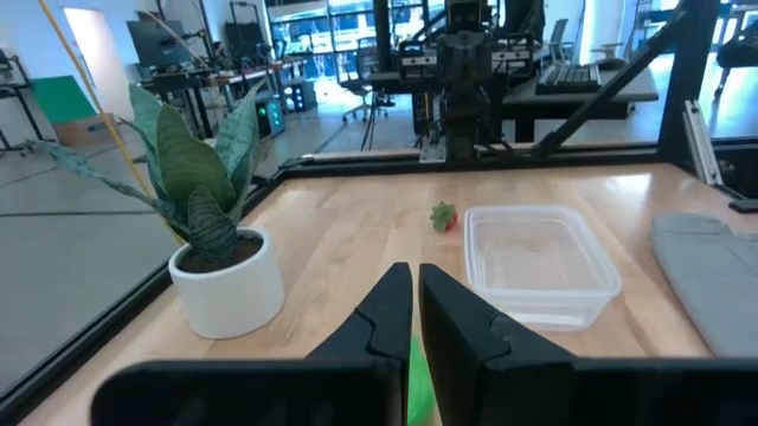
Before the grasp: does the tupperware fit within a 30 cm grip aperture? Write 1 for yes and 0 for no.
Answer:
1
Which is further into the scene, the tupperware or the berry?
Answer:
the berry
